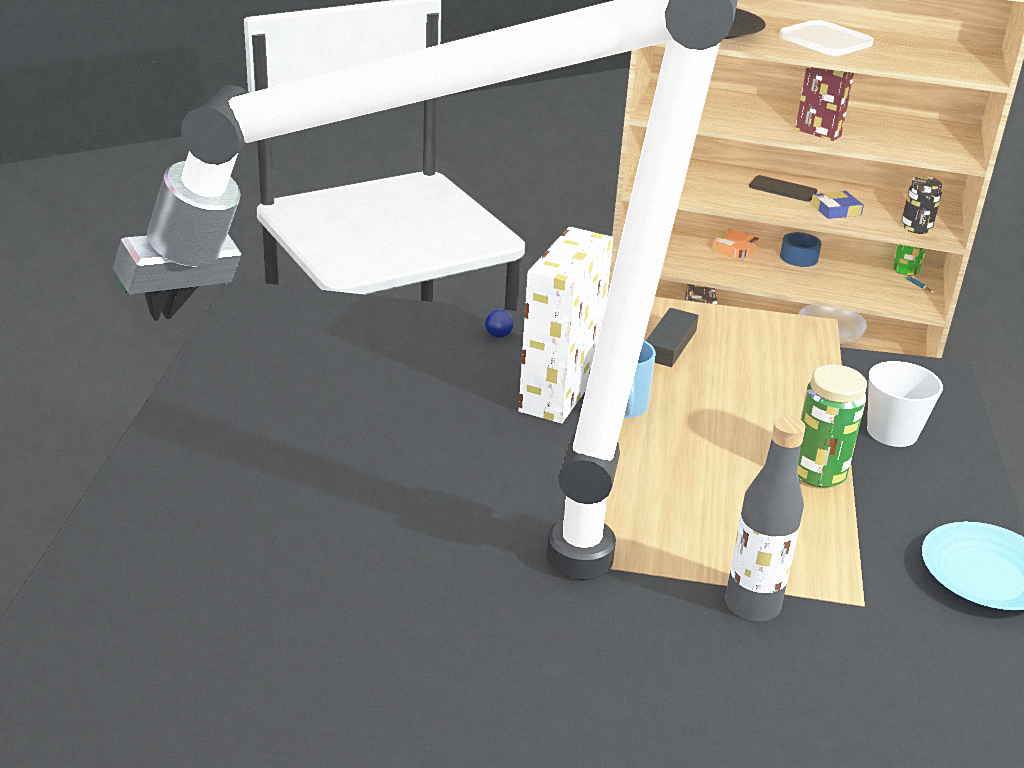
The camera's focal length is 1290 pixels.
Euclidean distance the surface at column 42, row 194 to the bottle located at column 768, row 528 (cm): 301
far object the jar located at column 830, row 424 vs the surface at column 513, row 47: jar located at column 830, row 424
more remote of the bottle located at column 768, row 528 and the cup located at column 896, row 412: cup
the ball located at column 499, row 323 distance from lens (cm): 179
